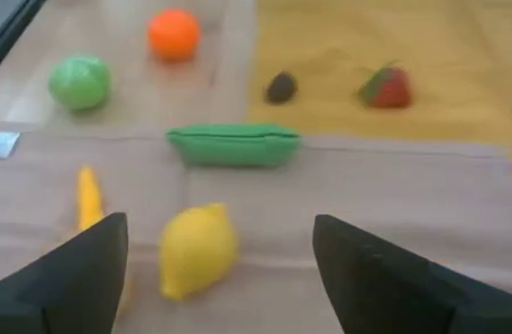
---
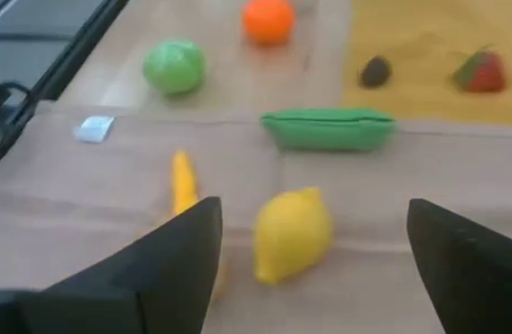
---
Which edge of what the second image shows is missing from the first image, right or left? left
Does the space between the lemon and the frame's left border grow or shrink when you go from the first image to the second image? grow
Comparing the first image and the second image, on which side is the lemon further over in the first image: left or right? left
